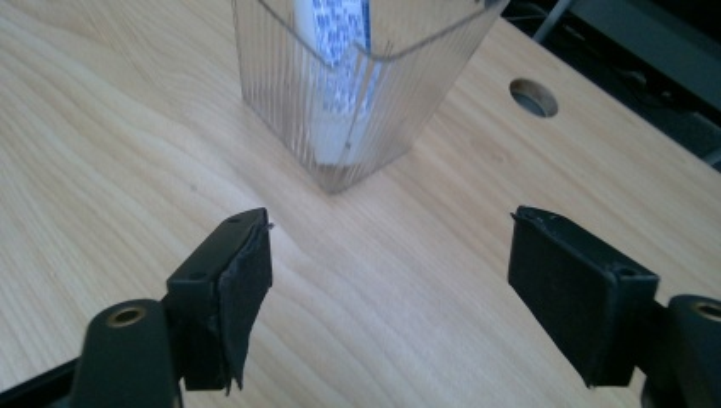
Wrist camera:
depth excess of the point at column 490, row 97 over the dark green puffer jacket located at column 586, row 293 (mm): not found
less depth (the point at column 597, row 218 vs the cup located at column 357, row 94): cup located at column 357, row 94
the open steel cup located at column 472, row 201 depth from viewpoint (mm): no open steel cup in this image
